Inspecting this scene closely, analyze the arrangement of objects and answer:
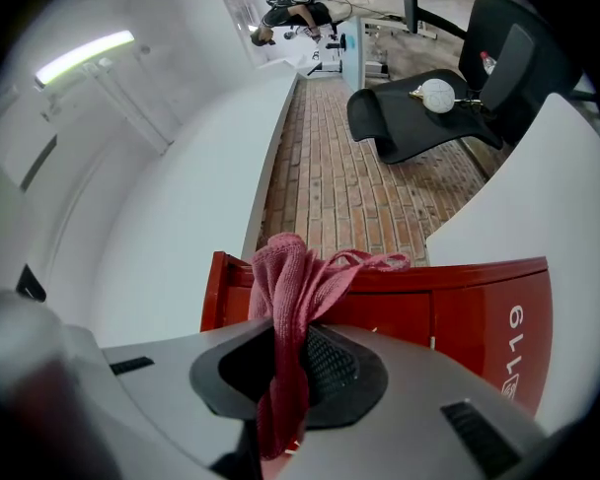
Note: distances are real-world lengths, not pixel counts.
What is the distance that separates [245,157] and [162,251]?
633mm

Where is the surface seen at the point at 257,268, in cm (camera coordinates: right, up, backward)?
(-3.2, -2.1, -10.7)

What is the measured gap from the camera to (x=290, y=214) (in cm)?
67.4

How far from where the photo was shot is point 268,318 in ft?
0.308

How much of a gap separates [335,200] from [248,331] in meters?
0.664

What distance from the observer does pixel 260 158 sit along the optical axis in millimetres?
674

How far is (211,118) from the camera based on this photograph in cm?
121.2

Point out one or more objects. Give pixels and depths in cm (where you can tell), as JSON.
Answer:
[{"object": "red box", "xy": [455, 308]}, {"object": "cloth", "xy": [290, 290], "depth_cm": 9.7}]

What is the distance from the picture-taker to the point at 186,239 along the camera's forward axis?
1.789 feet

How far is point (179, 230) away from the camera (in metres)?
0.577

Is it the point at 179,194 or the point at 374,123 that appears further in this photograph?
the point at 179,194

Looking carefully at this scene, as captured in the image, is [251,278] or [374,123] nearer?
[251,278]

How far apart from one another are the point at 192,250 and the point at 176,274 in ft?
0.402

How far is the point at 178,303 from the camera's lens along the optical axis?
42.8 centimetres

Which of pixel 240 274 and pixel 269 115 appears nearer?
pixel 240 274

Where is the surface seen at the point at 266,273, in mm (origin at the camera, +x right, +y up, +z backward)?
(-24, -25, -106)

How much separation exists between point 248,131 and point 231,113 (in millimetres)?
655

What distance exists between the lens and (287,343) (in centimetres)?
8.4
